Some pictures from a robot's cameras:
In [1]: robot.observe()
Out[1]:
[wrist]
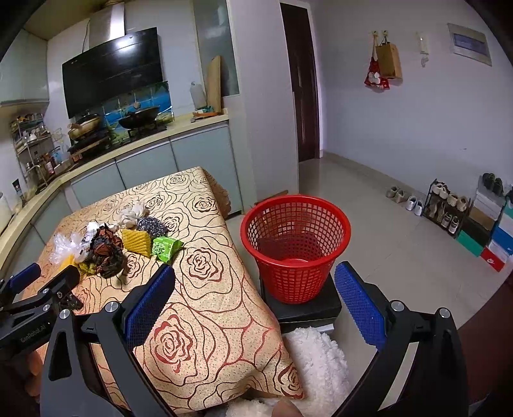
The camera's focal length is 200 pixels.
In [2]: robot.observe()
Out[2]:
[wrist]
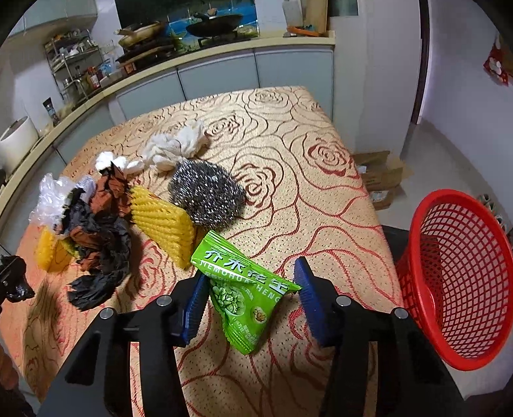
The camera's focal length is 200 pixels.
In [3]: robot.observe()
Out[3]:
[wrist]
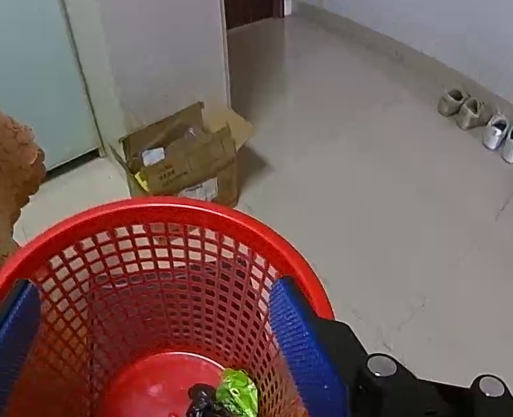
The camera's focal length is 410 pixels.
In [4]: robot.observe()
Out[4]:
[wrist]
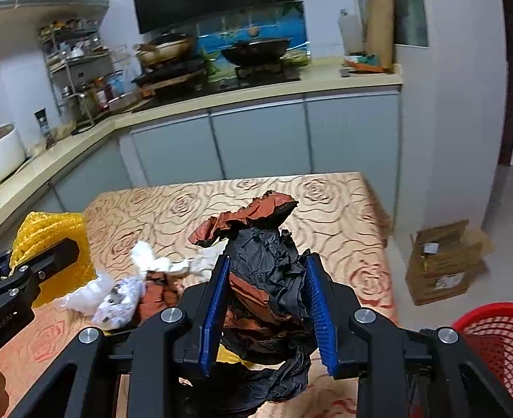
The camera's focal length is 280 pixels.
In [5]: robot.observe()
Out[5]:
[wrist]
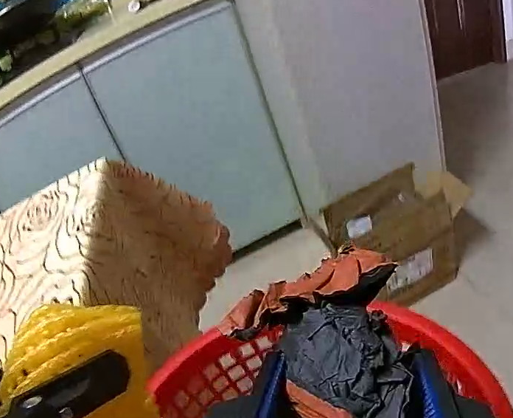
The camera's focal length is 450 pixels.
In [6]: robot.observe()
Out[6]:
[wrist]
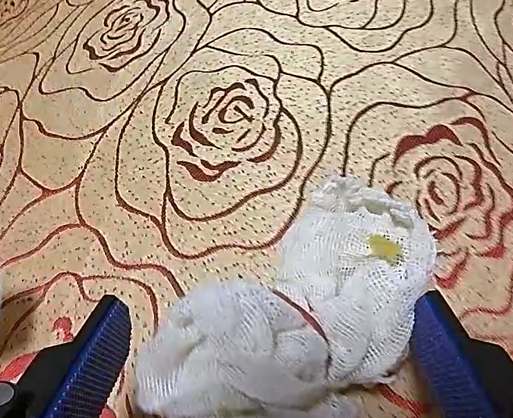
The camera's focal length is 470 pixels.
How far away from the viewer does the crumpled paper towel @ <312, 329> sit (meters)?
0.114 m

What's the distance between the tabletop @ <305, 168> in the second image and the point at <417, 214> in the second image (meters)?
0.125 m

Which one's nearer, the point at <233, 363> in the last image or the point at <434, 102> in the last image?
The point at <233, 363> in the last image

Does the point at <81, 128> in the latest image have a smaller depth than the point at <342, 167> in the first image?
Yes

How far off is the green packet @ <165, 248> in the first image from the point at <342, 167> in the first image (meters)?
2.224 m

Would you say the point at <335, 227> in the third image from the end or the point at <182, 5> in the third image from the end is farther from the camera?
The point at <182, 5> in the third image from the end

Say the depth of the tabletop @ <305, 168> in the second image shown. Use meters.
0.202 m

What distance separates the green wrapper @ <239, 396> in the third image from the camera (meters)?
0.306 m

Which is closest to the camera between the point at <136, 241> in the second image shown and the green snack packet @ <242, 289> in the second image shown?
The green snack packet @ <242, 289> in the second image shown

